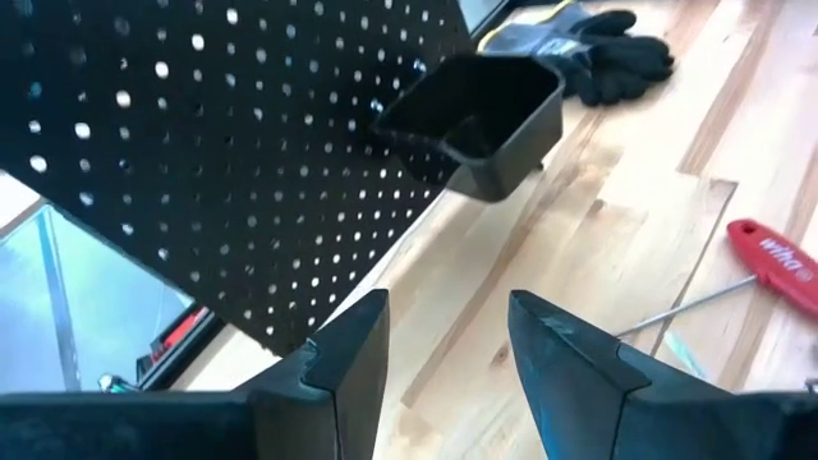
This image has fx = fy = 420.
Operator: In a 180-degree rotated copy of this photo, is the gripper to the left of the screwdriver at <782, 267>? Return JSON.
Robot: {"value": "no"}
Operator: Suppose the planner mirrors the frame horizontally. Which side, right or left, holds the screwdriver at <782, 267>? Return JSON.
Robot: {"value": "left"}
